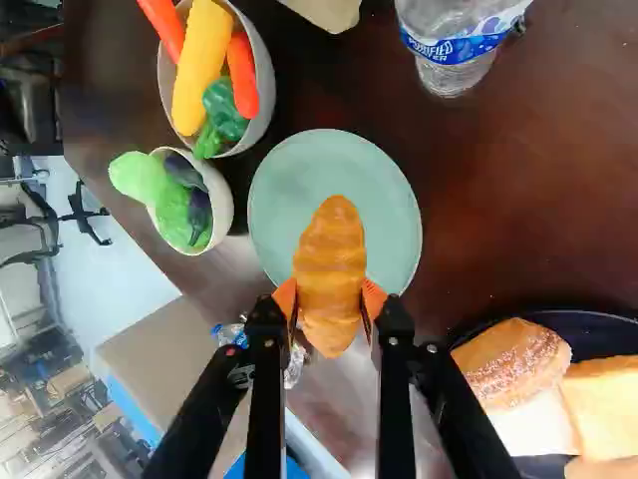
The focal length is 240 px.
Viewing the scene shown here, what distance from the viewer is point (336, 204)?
16.2 centimetres

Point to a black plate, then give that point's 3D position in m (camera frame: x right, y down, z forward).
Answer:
[598,329], at (0.265, 0.081, 0.224)

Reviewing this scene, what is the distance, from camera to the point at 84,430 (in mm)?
4182

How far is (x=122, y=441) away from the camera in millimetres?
4262

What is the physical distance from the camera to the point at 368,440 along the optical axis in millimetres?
426

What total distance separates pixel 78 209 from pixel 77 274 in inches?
63.76

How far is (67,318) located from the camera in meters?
3.93

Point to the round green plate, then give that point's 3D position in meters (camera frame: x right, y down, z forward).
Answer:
(389, 214), at (0.072, -0.040, 0.281)

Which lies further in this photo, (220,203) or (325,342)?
(220,203)

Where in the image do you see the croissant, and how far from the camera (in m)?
(332,261), 0.162 m

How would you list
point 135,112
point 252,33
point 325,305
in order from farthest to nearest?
point 135,112
point 252,33
point 325,305

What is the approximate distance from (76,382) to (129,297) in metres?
3.80

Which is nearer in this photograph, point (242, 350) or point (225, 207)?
point (242, 350)

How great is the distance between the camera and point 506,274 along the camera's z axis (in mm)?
252

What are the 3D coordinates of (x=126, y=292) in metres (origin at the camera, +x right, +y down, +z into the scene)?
(-2.179, 0.485, 2.533)

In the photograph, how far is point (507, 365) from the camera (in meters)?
0.22

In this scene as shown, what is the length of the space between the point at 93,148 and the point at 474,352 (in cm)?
85.6

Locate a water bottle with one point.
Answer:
[454,65]

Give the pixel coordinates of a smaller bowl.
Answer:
(221, 205)

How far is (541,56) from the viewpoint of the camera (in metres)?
0.19

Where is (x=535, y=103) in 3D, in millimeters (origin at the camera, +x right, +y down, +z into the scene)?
(180, -125, 201)

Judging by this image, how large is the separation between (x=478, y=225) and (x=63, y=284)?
5.24 meters
